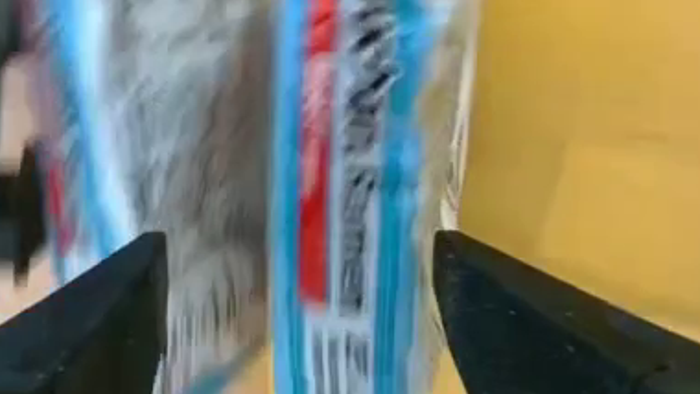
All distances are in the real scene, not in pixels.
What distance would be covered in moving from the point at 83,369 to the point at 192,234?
0.077 m

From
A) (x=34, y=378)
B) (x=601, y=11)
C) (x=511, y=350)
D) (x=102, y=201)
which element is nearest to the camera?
(x=34, y=378)

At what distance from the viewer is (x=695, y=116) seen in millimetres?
186

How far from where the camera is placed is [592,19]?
7.31 inches

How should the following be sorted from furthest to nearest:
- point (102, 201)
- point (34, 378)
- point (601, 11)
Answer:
point (601, 11) → point (102, 201) → point (34, 378)

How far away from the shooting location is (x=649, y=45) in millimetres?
184

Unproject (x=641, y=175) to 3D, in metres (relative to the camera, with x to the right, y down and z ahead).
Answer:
(0.086, -0.007, 0.195)

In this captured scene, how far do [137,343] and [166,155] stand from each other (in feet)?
0.183

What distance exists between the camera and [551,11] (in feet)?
0.616

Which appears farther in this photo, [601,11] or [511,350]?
[601,11]

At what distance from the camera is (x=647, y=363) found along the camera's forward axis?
6.8 cm

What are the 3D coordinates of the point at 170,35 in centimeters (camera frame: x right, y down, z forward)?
(-3.9, -3.5, 12.3)

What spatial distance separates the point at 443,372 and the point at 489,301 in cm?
14.6

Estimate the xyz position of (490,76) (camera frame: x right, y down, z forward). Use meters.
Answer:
(0.044, -0.039, 0.198)

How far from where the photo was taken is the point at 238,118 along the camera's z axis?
14.5 centimetres

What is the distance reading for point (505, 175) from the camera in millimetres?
206

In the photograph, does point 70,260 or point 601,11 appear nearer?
point 70,260

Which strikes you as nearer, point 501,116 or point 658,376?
point 658,376

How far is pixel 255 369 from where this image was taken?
25.6cm

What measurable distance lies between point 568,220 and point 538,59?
52 millimetres

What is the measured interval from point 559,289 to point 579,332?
1.3cm

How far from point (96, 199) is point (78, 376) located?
68 millimetres

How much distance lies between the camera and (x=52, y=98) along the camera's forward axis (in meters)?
0.116
